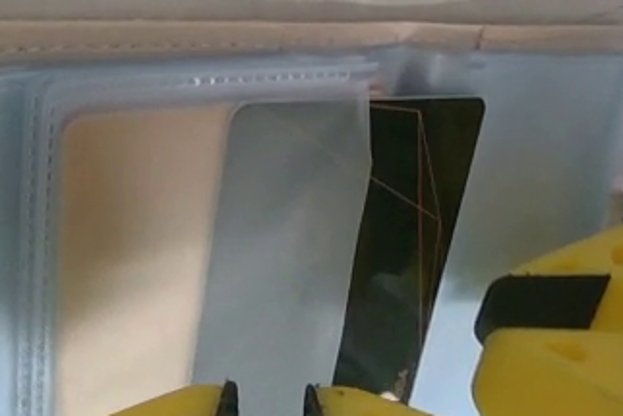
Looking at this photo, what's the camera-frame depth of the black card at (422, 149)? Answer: 13.8cm.
